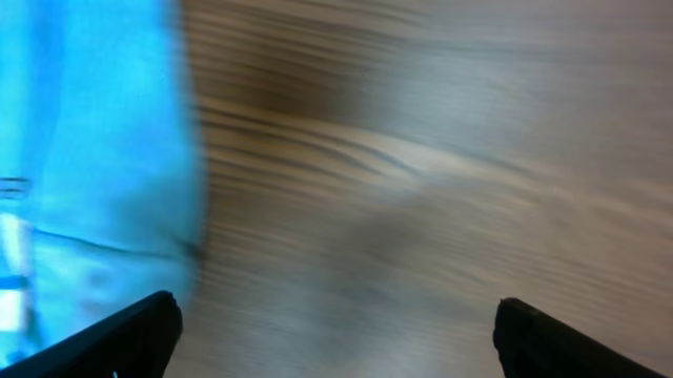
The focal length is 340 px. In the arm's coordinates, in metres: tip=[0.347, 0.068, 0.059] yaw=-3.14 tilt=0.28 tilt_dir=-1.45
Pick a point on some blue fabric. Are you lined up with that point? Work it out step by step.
Blue fabric: at (99, 141)
Going straight down, the gripper lands at: (340, 236)
Offset right in the picture ≈ -0.109 m
Offset up in the picture ≈ 0.043 m
Picture right, in the arm's axes = (cos(yaw), sin(yaw)) = (cos(-3.14), sin(-3.14)) = (-1.000, -0.002)
Picture up, in the arm's axes = (-sin(yaw), cos(yaw)) = (0.002, -1.000)
Move = offset right * picture right + offset up * picture up = -0.109 * (-1.000, -0.002) + 0.043 * (0.002, -1.000) = (0.109, -0.043) m
Goal = tip + move = (0.347, 0.068) + (0.109, -0.043) = (0.456, 0.025) m
Length of the move = sqrt(0.109^2 + (-0.043)^2) = 0.117 m
Lined up (within 0.02 m)? 0.117 >= 0.02, so no
